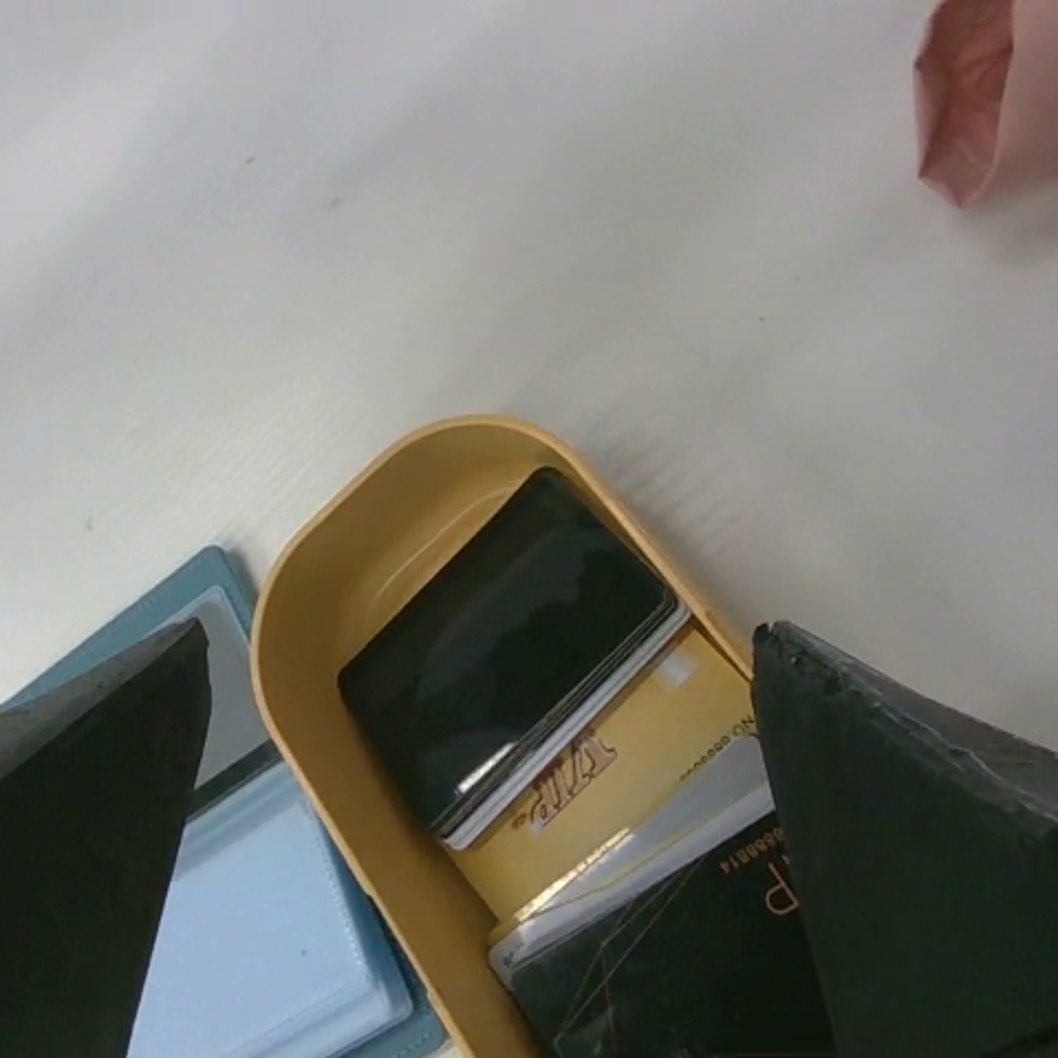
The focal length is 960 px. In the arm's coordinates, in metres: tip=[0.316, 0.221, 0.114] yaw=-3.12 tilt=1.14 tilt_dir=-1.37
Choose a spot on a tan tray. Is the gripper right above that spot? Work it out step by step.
Tan tray: pixel (378, 541)
Spot straight below the gripper: (615, 676)
Offset right in the picture ≈ -0.064 m
Offset up in the picture ≈ 0.037 m
Picture right, in the arm's axes = (cos(yaw), sin(yaw)) = (cos(-3.12), sin(-3.12)) = (-1.000, -0.022)
Picture up, in the arm's axes = (-sin(yaw), cos(yaw)) = (0.022, -1.000)
Move = offset right × picture right + offset up × picture up = -0.064 × (-1.000, -0.022) + 0.037 × (0.022, -1.000) = (0.065, -0.036) m
Goal = tip + move = (0.316, 0.221) + (0.065, -0.036) = (0.381, 0.185) m
Distance to move = √(0.065² + (-0.036)²) = 0.074 m
Lined up (within 0.02 m)? 0.074 ≥ 0.02, so no
